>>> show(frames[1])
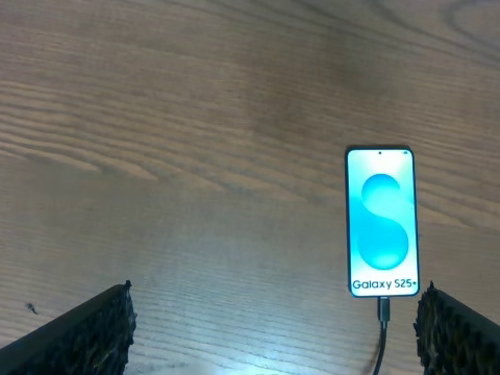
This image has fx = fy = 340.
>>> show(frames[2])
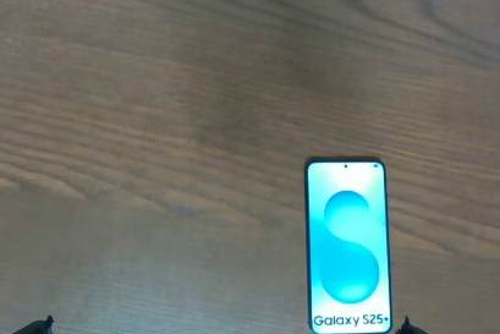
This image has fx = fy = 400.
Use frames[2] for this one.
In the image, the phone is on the right.
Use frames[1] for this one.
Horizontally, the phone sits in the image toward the right.
